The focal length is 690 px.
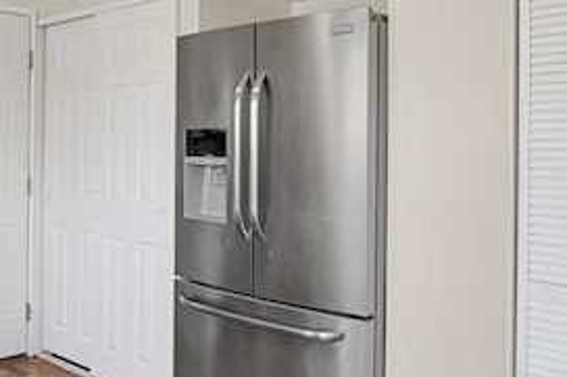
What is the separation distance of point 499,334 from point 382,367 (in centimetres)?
43

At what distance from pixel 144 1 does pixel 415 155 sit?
1.60 meters

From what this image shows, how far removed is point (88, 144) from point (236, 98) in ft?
4.21

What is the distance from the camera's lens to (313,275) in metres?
2.63

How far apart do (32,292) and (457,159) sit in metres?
2.69

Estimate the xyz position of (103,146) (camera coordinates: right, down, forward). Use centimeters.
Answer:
(-98, -23, 361)

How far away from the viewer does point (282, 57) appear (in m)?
2.66

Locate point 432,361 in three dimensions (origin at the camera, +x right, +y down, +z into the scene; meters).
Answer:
(0.48, 0.58, 2.56)

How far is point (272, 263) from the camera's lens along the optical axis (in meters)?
2.72

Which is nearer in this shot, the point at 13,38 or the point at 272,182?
the point at 272,182

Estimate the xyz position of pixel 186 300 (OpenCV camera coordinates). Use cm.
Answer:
(-43, 49, 303)

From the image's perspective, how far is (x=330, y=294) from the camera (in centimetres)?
260

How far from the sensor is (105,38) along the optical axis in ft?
11.7

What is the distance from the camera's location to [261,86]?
2.71 metres

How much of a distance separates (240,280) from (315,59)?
0.93 metres

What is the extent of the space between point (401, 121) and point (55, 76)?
7.26 feet

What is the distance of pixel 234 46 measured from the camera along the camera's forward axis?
2.81 metres

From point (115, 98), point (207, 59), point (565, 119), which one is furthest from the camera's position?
point (115, 98)

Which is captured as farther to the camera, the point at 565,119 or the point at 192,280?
the point at 192,280

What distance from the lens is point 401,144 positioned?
2573 mm

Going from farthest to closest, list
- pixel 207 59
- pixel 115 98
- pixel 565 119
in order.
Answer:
pixel 115 98 → pixel 207 59 → pixel 565 119

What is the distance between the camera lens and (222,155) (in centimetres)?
290

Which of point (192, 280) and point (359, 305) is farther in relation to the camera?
point (192, 280)
